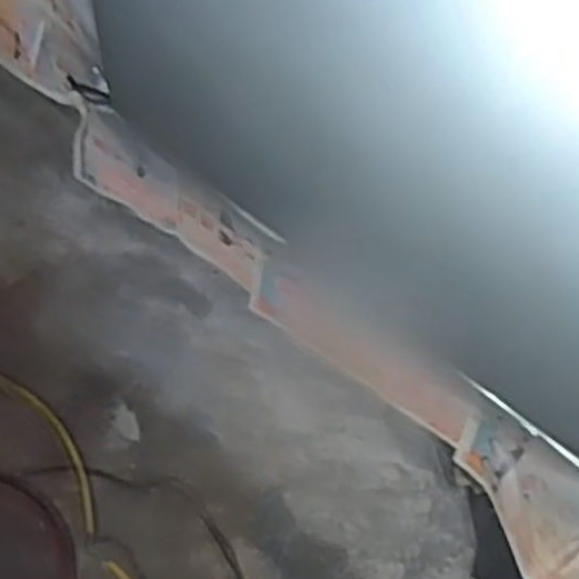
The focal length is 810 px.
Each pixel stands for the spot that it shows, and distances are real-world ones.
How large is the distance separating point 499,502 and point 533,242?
557mm

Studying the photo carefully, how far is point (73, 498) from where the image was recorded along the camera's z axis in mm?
1499

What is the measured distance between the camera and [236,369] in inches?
66.80

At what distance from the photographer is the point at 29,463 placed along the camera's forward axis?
1.531m

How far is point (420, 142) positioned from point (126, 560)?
2.950 ft

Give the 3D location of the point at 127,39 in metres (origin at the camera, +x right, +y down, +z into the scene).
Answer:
(-0.284, -0.436, 1.407)

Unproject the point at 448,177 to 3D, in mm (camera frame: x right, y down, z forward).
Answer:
(236, -168, 1243)

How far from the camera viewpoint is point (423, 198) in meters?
1.302

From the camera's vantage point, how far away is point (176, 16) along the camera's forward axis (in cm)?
129.8

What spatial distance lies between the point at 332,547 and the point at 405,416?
30.9cm

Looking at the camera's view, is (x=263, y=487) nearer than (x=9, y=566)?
No

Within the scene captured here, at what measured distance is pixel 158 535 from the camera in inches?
58.71

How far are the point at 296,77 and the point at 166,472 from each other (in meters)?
0.782

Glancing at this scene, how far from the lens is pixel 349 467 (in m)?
1.613

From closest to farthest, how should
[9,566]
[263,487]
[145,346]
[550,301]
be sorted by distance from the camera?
[550,301]
[9,566]
[263,487]
[145,346]

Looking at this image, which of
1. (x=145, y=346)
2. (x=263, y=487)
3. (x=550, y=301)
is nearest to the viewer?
(x=550, y=301)

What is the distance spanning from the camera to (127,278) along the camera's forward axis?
1.803 m

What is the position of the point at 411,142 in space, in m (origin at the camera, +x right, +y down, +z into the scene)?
(0.182, -0.220, 1.243)

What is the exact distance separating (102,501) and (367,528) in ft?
1.646

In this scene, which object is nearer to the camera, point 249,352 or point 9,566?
point 9,566

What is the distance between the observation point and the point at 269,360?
1.715m

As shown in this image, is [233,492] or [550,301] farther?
[233,492]

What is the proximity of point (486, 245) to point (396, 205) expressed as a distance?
6.46 inches
